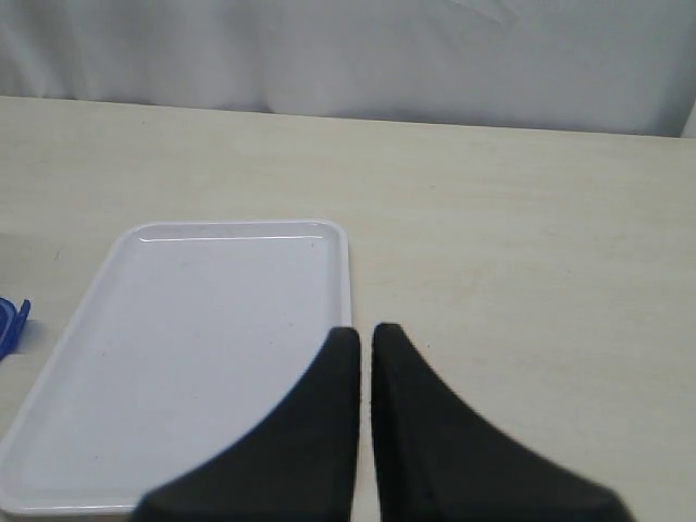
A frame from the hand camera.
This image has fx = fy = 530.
what depth is pixel (72, 126) at
[A] 38.6 centimetres
[B] 70.4 centimetres
[C] 21.2 centimetres
B
what depth is pixel (576, 244) at
[A] 83.0 centimetres
[B] 16.0 centimetres
[C] 27.7 centimetres
[D] 47.9 centimetres
D
what depth is pixel (121, 75) at
[A] 75.7 centimetres
[B] 153.8 centimetres
[C] 312.6 centimetres
A
